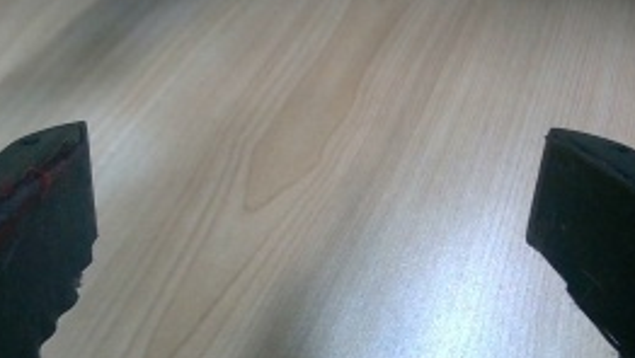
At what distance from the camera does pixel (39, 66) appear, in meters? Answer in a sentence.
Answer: The distance from the camera to pixel (39, 66) is 0.188 meters.
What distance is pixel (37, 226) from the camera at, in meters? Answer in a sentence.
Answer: From the lens, pixel (37, 226) is about 0.072 meters away.
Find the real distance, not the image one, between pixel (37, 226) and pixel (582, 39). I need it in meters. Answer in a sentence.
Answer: From pixel (37, 226) to pixel (582, 39) it is 0.254 meters.
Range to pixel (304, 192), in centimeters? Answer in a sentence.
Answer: The camera sees pixel (304, 192) at a depth of 18.6 centimeters.
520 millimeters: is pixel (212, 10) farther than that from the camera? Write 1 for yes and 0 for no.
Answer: 0
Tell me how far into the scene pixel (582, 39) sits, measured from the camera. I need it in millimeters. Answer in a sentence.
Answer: The range from the camera to pixel (582, 39) is 253 millimeters.
